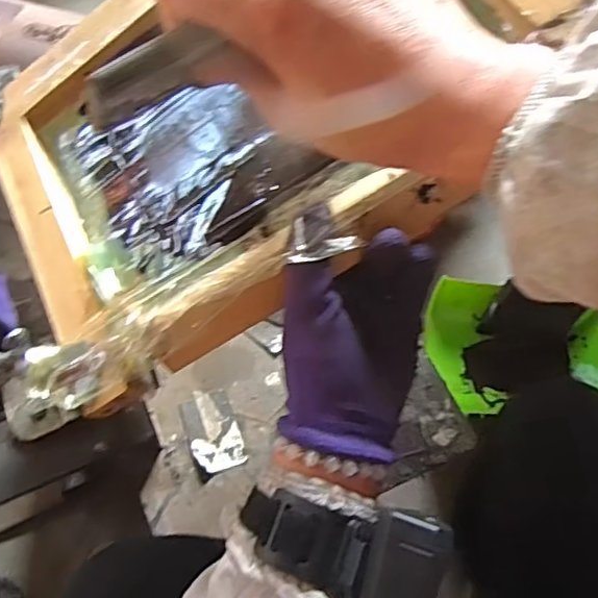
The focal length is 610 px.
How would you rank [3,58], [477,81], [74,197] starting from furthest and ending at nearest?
[3,58], [74,197], [477,81]

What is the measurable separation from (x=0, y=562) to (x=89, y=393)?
60.3 centimetres

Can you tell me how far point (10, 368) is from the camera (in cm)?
34.8

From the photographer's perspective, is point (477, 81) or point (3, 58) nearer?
point (477, 81)

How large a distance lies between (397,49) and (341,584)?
0.245m

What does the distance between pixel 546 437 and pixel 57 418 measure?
13.60 inches

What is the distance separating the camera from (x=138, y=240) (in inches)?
15.08

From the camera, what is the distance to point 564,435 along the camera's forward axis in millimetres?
462

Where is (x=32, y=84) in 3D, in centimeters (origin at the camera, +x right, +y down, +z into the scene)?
(-19.7, -15.9, 42.8)

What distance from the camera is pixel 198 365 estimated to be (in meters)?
0.721

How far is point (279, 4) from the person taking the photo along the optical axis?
0.206m

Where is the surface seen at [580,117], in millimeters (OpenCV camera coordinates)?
(80, -53, 179)

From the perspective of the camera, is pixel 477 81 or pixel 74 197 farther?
pixel 74 197

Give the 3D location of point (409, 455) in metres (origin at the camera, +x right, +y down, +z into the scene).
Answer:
(0.122, 0.174, 0.713)

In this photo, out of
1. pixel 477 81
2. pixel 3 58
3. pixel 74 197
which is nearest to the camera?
pixel 477 81

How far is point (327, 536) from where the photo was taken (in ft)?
1.017

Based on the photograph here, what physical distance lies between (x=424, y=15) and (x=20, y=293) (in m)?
0.336

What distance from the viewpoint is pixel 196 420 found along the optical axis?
701 mm

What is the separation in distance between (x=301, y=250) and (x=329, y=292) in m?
0.032

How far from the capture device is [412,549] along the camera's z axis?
0.976 ft

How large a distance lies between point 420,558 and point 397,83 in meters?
0.213

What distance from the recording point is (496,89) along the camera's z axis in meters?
0.214

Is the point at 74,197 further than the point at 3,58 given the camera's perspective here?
No
